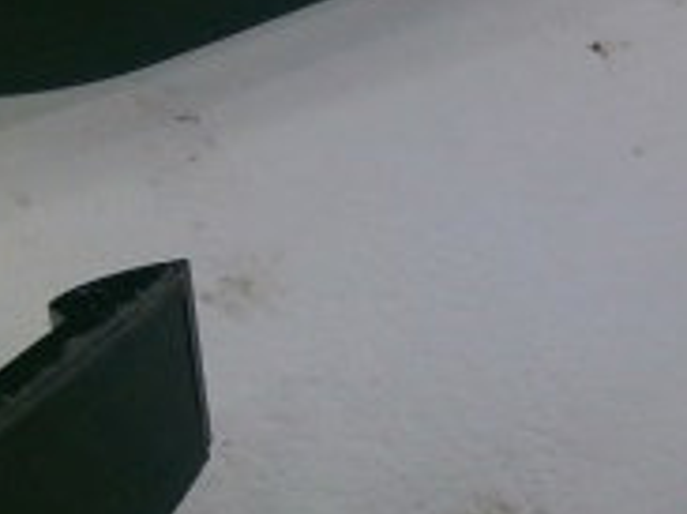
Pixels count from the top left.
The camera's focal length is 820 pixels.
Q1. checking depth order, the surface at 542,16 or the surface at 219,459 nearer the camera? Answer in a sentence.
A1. The surface at 219,459 is nearer the lens.

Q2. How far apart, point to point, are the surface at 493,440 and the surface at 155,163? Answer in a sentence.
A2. I'd say 103 mm.

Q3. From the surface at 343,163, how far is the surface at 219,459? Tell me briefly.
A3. Straight line: 78 mm.

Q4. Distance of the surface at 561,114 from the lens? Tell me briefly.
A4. 210 mm, roughly.

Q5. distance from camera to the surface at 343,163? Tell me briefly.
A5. 199 mm from the camera.

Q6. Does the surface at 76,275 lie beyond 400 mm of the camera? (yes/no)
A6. no

